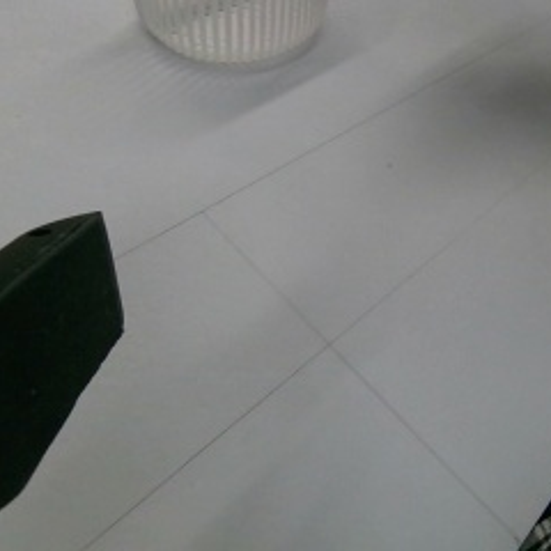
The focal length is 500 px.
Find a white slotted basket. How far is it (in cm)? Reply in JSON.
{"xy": [221, 30], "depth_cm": 28.6}
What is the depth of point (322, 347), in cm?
22.0
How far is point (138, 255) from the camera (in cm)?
22.8
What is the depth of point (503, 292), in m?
0.254
